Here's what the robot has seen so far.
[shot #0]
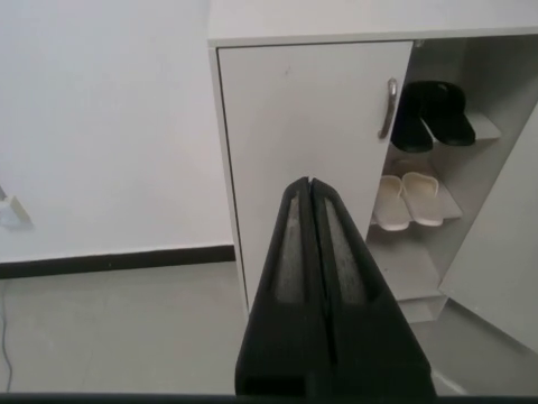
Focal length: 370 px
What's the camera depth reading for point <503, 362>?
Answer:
979 millimeters.
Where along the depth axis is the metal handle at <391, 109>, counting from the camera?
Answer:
521 millimeters.
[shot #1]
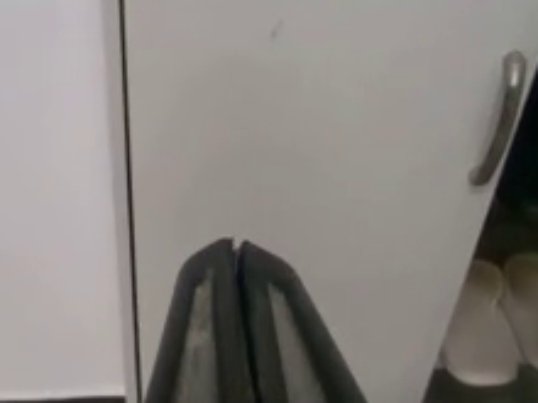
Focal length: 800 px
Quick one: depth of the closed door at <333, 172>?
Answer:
547 millimeters.
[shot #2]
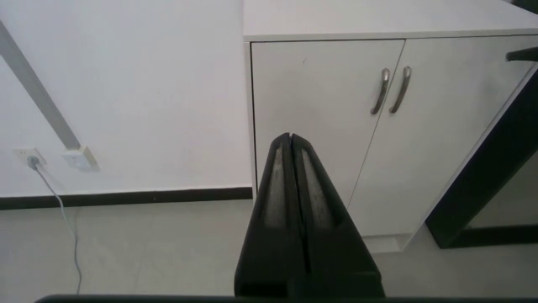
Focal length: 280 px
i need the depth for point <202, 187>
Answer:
1123 millimeters.
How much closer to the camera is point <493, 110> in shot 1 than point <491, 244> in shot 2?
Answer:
530 millimeters.
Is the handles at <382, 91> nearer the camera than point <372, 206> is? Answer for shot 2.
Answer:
Yep.
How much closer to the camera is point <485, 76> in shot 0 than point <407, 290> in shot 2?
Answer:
199 millimeters.
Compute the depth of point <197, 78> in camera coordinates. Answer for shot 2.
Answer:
790 millimeters.
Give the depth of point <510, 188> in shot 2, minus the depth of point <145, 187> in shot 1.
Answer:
275 millimeters.
